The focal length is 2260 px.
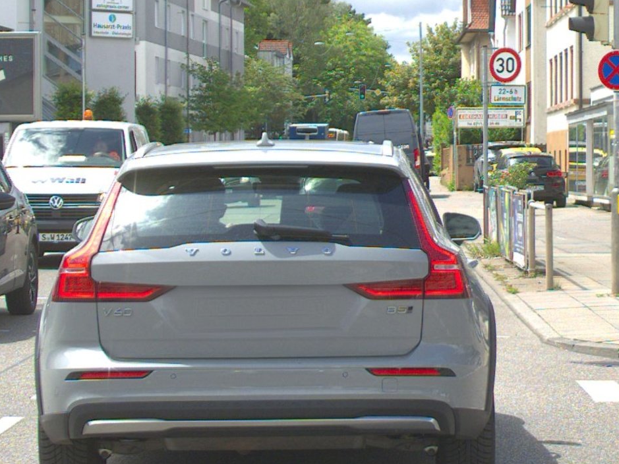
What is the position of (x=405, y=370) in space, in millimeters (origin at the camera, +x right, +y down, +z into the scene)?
(350, 502, 8257)

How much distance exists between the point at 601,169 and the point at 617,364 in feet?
139

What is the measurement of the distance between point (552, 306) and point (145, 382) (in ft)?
45.4

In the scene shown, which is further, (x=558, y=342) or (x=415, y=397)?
(x=558, y=342)

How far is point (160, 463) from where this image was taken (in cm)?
902

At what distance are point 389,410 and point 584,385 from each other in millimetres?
6456

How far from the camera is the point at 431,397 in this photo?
27.0 ft

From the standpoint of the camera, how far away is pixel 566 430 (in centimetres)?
1186

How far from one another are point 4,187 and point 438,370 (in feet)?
38.3

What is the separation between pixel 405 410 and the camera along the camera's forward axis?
8.18 meters

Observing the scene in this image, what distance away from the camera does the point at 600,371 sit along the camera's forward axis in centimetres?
1576

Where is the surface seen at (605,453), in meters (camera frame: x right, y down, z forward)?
(1.42, 1.06, 10.83)

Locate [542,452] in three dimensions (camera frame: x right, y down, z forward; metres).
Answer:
(1.13, 1.06, 10.93)

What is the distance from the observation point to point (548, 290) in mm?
23742

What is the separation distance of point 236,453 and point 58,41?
65.2 metres

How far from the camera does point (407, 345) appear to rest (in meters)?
8.27

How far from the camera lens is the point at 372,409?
8.14 metres

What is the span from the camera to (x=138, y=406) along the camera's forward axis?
8.20 m

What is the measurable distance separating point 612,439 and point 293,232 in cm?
238
